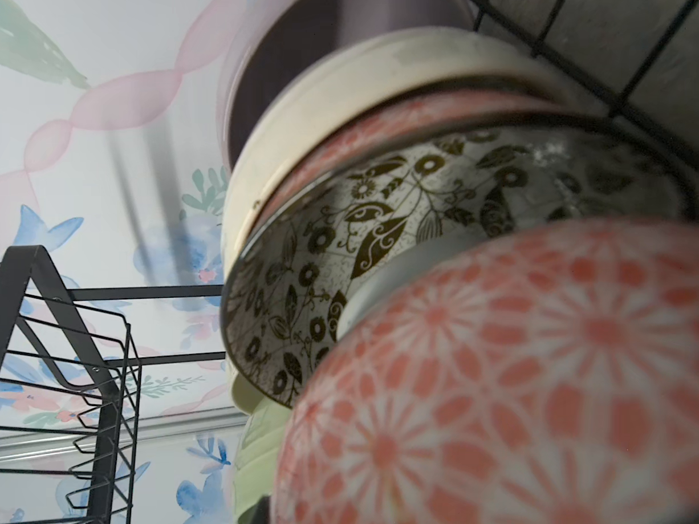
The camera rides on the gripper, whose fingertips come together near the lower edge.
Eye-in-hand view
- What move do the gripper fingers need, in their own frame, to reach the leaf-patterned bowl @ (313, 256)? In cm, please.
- Roughly 0.2 centimeters to the left, 4.1 centimeters up and 6.5 centimeters forward.
